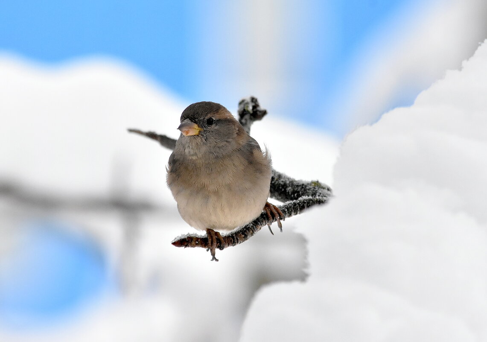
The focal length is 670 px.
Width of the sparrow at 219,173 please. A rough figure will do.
6 centimeters.
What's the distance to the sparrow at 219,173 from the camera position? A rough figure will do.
41 centimeters.
